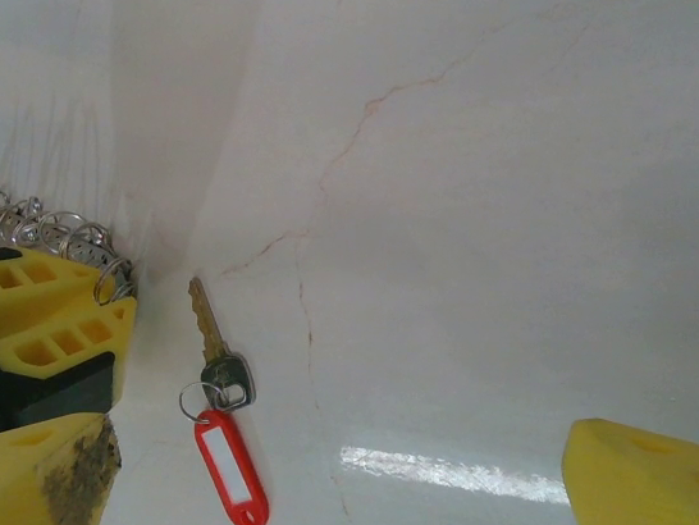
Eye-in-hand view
the red tag near (231, 469) distance to camera (mm) = 190
point (277, 72) distance from lens (mm) = 166
point (318, 343) depth value (mm) = 166
point (556, 205) vs point (41, 240) closest = point (556, 205)
direct distance point (41, 240)–the red tag near (231, 469) (mm) = 157
lens-to-point (449, 324) distance (mm) = 142
point (478, 487) depth from viewpoint (mm) = 141
